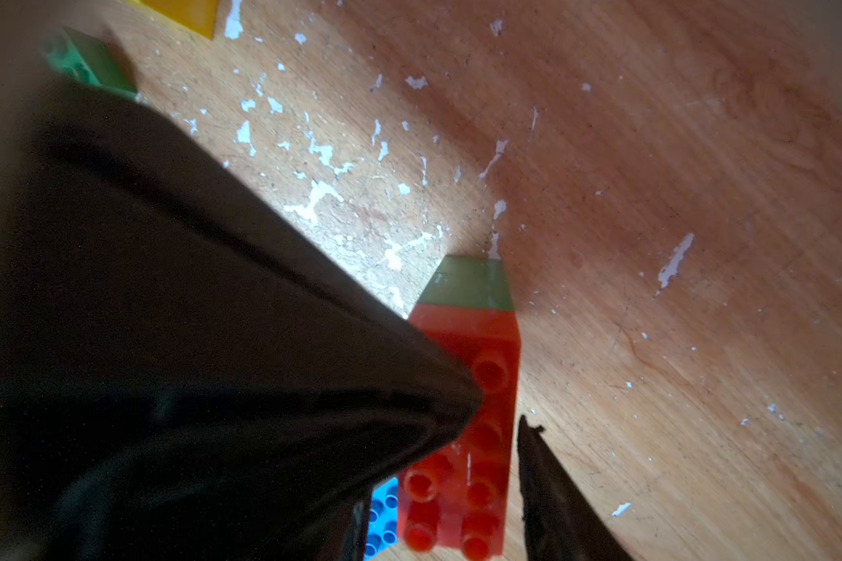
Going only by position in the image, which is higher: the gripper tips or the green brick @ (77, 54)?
The green brick @ (77, 54) is higher in the image.
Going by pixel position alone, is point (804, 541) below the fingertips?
Yes.
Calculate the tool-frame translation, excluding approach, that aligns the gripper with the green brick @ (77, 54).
Move the gripper 18.8 centimetres left and 10.1 centimetres up.
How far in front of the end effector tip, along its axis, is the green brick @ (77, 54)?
Something like 12.8 centimetres.
